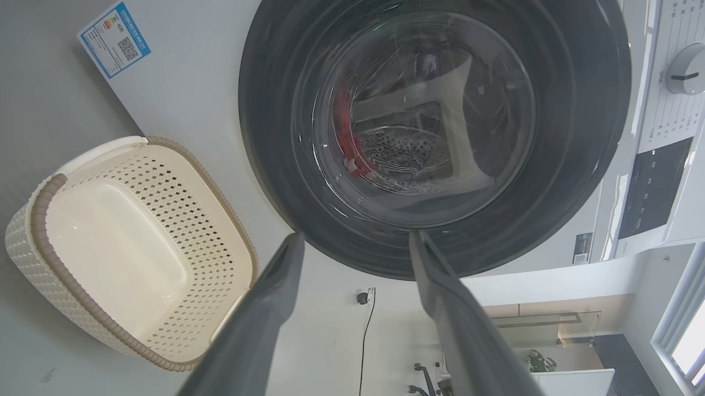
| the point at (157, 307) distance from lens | 40.0cm. |
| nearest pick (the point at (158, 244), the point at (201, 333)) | The point at (201, 333). |
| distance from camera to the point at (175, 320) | 37.6cm. |
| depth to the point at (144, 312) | 39.3cm. |
